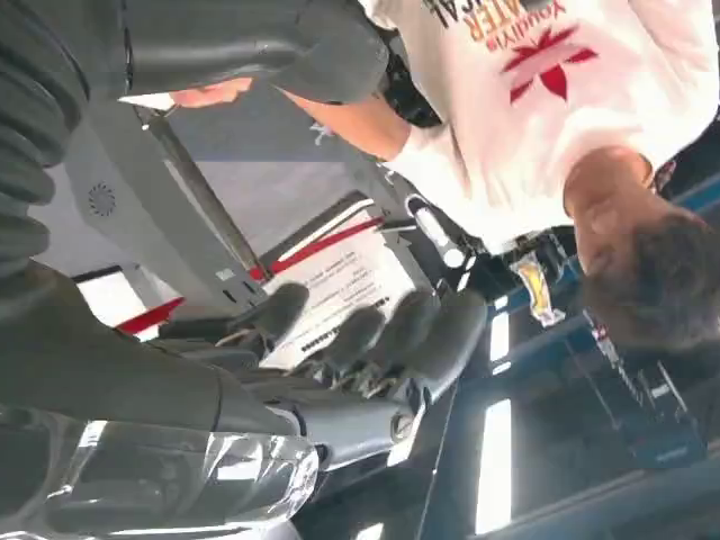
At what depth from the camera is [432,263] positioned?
769.5 cm

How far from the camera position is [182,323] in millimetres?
1347

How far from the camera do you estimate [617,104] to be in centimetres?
77.0

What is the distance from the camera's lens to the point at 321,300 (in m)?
7.924
